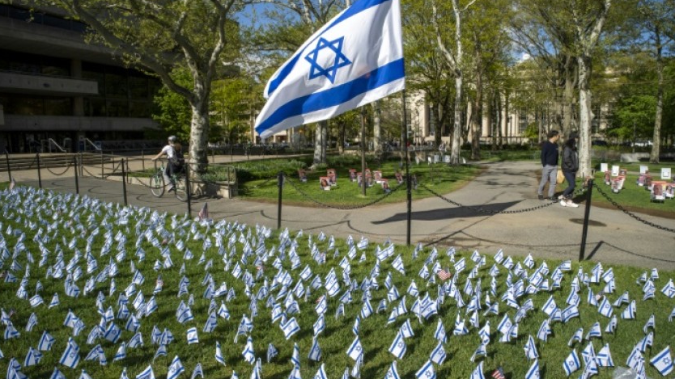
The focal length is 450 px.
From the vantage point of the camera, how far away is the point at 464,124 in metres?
47.6

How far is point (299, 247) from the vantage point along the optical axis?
26.1 feet

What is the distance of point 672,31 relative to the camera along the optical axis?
2223 cm

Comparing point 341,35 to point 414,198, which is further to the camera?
point 414,198

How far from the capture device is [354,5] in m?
7.94

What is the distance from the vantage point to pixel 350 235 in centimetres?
810

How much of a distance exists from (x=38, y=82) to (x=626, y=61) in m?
48.8

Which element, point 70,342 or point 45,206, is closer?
point 70,342

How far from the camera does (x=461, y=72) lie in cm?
2507

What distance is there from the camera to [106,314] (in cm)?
463

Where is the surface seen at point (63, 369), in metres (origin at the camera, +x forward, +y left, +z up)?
(3.91, 2.37, -1.56)

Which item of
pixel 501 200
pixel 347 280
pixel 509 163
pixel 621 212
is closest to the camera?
pixel 347 280

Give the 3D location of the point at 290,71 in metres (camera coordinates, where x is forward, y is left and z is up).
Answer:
(7.94, 0.84, 2.11)

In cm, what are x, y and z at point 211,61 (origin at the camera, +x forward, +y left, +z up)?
(1499, 423, 430)

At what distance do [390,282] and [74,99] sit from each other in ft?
162

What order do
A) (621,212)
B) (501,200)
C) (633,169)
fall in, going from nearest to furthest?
1. (621,212)
2. (501,200)
3. (633,169)

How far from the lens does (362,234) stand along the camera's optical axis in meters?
9.05

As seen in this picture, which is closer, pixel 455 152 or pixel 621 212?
pixel 621 212

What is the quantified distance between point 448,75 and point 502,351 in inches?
1268

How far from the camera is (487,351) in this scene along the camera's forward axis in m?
4.20

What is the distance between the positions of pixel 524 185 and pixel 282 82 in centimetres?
1204

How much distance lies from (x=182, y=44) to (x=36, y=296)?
11.4 meters

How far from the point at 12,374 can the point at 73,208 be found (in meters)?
9.02
